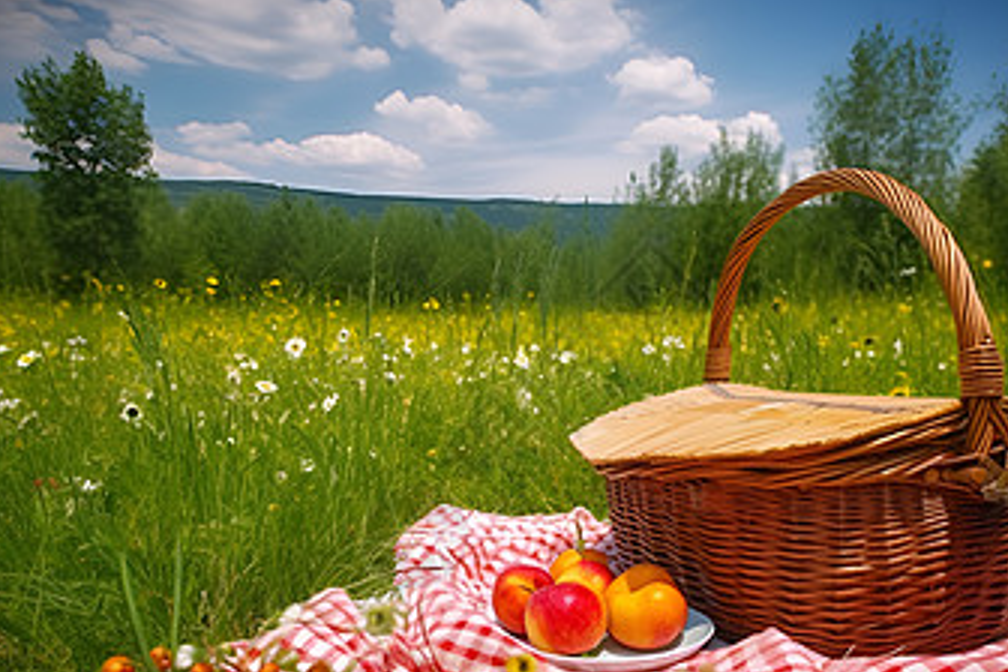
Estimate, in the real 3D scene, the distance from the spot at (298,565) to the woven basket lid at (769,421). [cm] 44.9 cm
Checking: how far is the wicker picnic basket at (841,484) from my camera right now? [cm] 69.0 cm
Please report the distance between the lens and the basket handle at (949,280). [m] 0.702 m
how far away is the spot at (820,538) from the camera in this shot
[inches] 28.7 in
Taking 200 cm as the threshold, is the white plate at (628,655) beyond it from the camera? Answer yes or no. no
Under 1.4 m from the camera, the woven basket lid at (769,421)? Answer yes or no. yes
